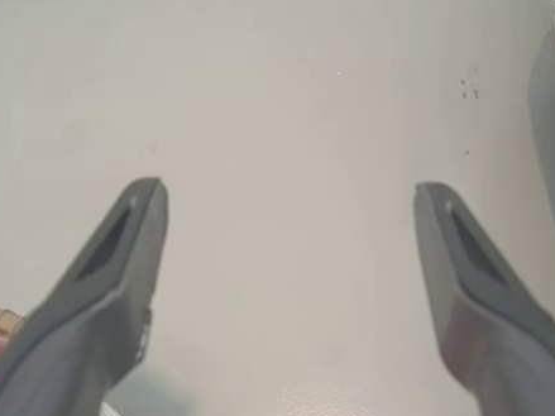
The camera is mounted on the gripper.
pixel 266,197 observed depth	439mm
camera range to pixel 17,214	463mm
camera range to pixel 214,0	531mm
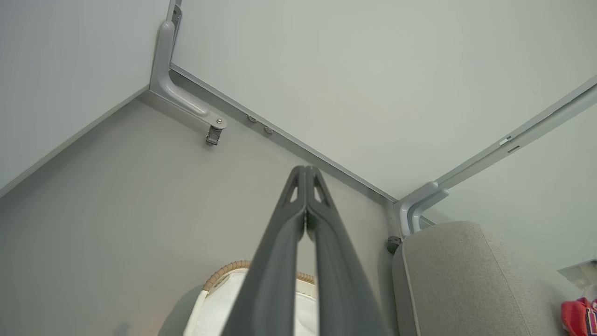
pixel 52,208 observed depth	381mm
camera range to pixel 439,63	556mm
camera range to pixel 531,49	506mm
